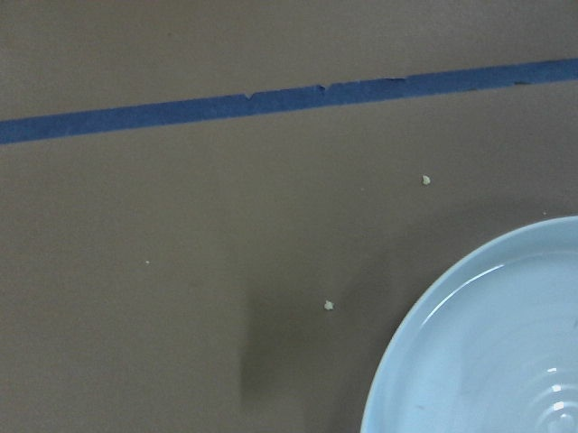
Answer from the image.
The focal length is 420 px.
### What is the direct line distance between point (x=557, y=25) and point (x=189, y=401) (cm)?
23.2 cm

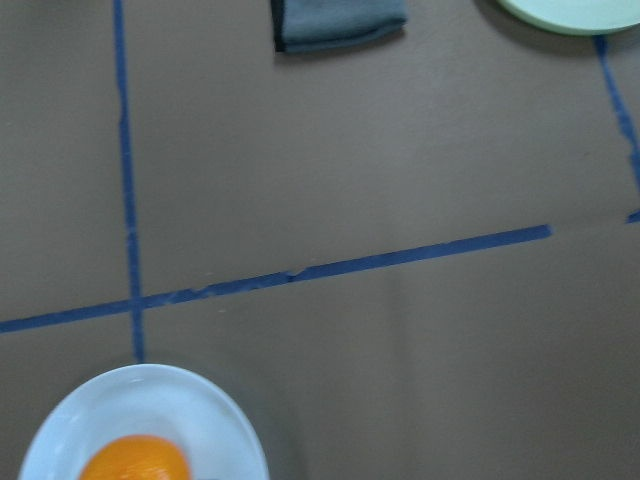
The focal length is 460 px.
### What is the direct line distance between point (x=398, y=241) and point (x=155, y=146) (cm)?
22.5 cm

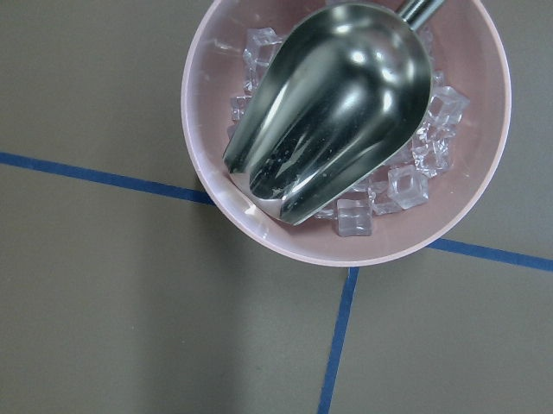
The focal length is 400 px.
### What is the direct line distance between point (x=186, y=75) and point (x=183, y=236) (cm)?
14.9 cm

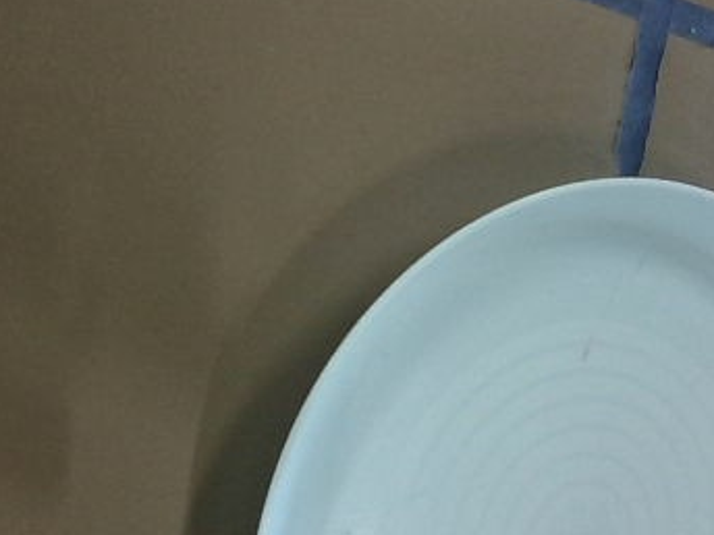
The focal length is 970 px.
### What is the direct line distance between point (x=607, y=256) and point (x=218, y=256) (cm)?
9.9 cm

